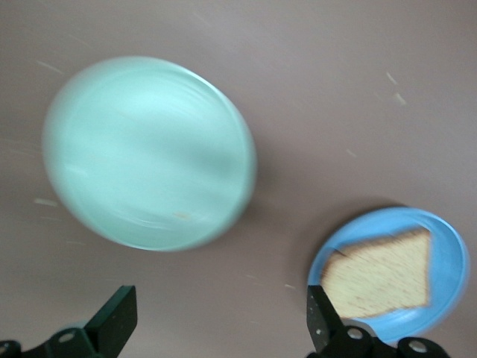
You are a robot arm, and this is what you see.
In this photo, the way the mint-green plate at (x=150, y=151) must go, left or right, to reach the slice is right.
camera-frame move from the mint-green plate at (x=150, y=151) to the blue plate at (x=449, y=265): 0.36 m right, 0.14 m down and 0.05 m forward
Looking at the image, the mint-green plate at (x=150, y=151) is positioned relative to the slice in this vertical direction: up.
